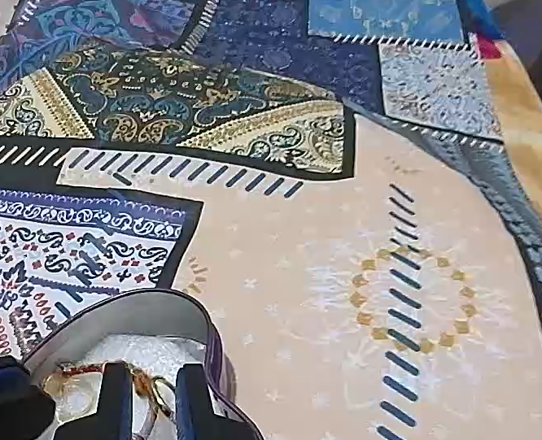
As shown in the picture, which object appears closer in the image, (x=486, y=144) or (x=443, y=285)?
(x=443, y=285)

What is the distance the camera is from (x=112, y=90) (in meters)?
0.30

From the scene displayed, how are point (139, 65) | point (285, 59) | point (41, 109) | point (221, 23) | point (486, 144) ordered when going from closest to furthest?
1. point (41, 109)
2. point (139, 65)
3. point (486, 144)
4. point (285, 59)
5. point (221, 23)

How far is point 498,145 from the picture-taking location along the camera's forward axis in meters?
0.45

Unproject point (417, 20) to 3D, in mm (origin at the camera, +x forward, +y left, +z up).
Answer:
(554, -186, 235)

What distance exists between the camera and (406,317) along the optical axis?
0.19 meters

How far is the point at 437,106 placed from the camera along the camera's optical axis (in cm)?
48.4

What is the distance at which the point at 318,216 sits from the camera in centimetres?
24.2

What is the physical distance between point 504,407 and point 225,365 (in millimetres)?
106

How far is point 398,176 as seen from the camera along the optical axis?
264 mm

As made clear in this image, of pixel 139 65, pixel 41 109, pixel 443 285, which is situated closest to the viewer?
pixel 443 285

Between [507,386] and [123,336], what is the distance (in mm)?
147

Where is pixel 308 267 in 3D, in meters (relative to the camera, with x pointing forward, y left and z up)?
(0.217, -0.016, -0.020)

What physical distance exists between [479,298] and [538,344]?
0.03 m

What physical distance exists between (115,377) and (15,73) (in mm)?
401

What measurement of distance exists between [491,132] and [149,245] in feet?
1.22

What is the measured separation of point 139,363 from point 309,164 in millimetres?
150

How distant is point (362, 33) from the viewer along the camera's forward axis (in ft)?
1.82

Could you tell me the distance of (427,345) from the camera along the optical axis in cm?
18.3

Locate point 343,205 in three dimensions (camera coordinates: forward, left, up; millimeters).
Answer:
(246, -36, 7)

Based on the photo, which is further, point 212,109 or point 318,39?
point 318,39

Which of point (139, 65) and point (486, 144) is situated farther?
point (486, 144)

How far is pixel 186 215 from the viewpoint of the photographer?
0.817ft
